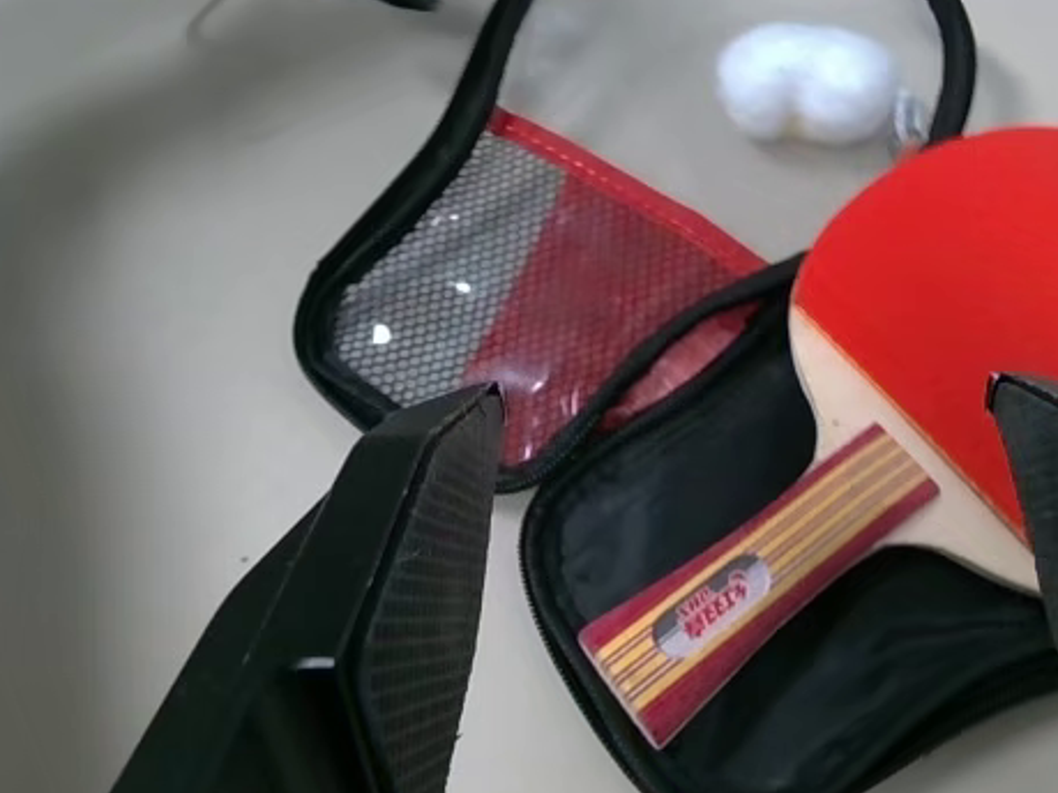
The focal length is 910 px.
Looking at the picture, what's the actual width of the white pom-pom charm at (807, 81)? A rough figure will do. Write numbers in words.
Four centimetres.
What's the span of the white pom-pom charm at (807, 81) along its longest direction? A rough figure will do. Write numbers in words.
Seven centimetres.
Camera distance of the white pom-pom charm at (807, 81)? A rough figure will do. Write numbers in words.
Thirty-two centimetres.
